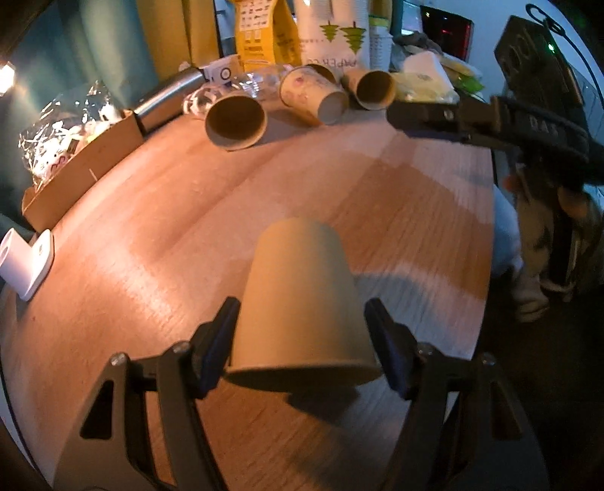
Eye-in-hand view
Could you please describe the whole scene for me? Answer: A black two-fingered gripper is positioned around an upside-down cup on a wooden surface. Towards the back there are more cups lying on their sides, some packaging and an open box of clutter. Curtains hang behind the surface, and another black device is visible on the right.
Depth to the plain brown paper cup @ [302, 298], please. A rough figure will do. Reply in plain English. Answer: Its depth is about 9 centimeters.
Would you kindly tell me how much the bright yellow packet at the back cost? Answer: I'm sorry, but I can't tell its price from the photo.
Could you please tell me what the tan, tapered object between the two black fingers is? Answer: An upside-down paper cup
